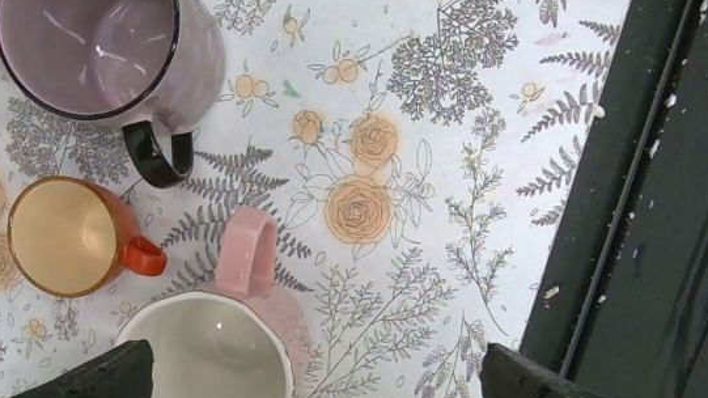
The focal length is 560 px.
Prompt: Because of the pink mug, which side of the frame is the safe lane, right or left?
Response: Right

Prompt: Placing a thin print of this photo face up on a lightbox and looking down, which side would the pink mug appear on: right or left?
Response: Left

